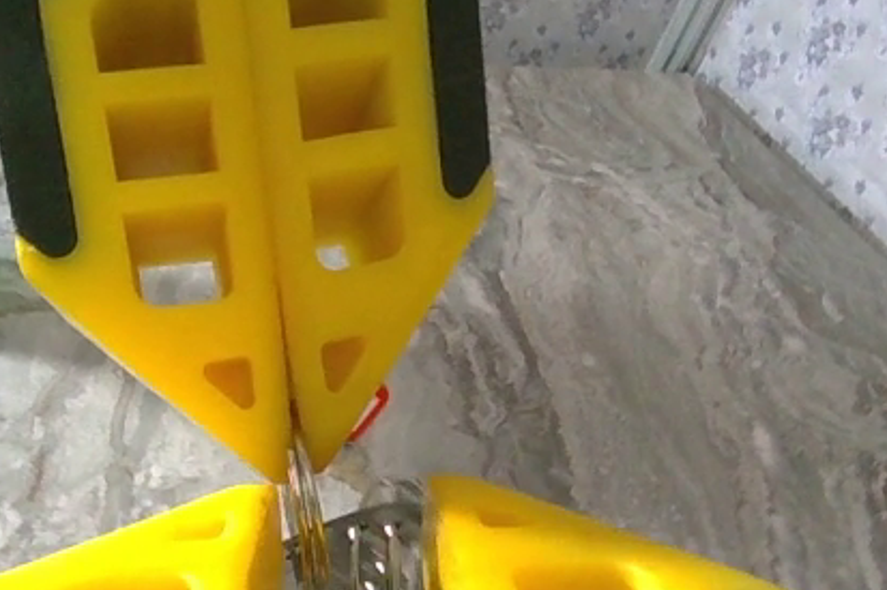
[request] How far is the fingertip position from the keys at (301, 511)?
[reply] Roughly 6 mm
